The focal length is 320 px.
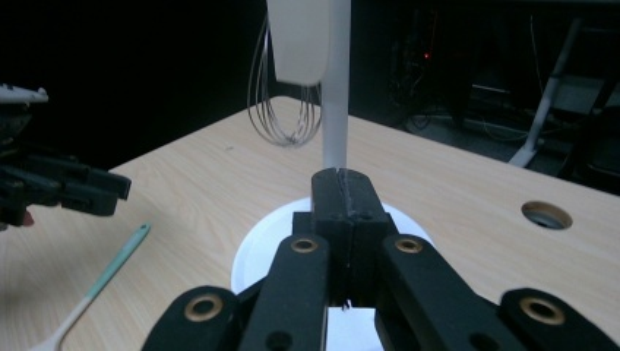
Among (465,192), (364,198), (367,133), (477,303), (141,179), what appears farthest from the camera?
(367,133)

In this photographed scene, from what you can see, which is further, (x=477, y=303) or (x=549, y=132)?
(x=549, y=132)

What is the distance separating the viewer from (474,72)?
1.495 m

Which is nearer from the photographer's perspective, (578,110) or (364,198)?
(364,198)

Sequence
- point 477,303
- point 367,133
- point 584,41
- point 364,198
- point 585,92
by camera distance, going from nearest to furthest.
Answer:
point 477,303 < point 364,198 < point 367,133 < point 585,92 < point 584,41

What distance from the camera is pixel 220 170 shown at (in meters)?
0.496

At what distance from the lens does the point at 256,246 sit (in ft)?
1.132

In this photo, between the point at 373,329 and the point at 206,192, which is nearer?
the point at 373,329

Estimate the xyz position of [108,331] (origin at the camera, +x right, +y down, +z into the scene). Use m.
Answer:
(-0.183, 0.142, 0.289)

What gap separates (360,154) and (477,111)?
69.55 inches

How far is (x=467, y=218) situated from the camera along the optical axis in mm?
369

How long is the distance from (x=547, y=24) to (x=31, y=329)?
2077 millimetres

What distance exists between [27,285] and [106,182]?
0.505 ft

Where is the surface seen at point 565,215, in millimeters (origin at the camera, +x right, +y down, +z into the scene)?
(295, 45, 362)

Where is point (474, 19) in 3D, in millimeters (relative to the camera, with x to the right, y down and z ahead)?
(764, -722, 1450)

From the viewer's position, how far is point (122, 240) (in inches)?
15.16

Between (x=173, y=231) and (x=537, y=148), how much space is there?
169.3 centimetres

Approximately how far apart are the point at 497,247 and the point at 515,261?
0.020m

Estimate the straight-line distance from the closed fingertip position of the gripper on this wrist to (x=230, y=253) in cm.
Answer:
27.2

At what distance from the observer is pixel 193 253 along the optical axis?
1.176 feet

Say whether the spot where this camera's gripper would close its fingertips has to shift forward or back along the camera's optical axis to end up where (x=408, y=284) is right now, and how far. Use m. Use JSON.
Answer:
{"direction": "back", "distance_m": 0.054}

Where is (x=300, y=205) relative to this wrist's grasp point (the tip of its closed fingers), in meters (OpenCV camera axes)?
(-0.019, 0.028, 0.280)

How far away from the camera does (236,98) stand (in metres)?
1.496

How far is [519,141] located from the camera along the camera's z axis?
1628 mm

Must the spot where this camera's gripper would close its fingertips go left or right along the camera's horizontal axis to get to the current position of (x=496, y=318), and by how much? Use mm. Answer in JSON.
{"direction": "right", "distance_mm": 20}

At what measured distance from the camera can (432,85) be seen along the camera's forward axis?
1.979m

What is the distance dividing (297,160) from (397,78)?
1514mm
